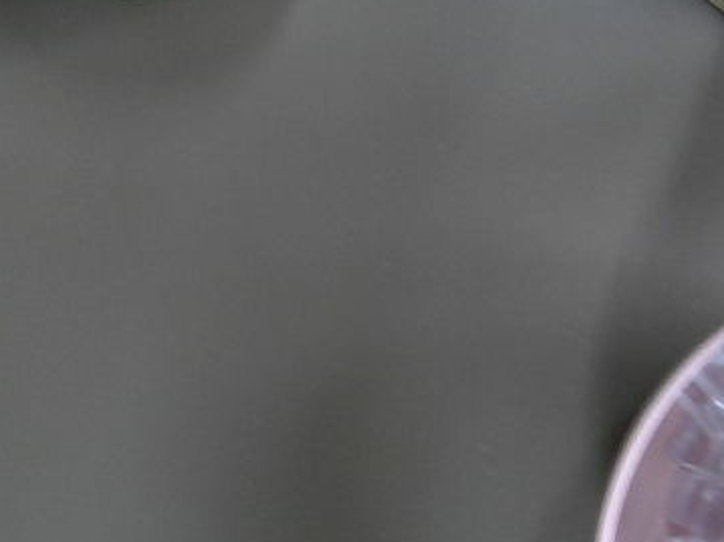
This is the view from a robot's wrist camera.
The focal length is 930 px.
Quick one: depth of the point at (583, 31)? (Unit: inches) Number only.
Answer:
14.3
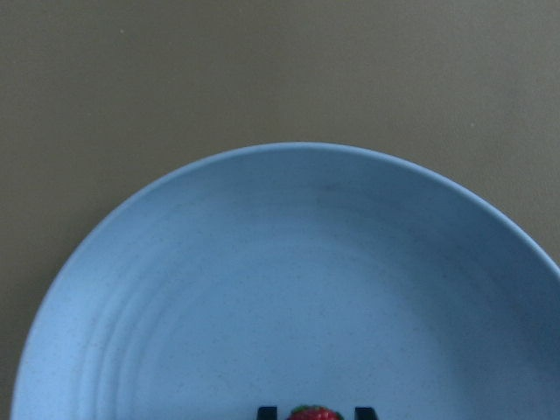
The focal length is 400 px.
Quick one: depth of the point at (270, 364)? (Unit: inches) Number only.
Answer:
6.8
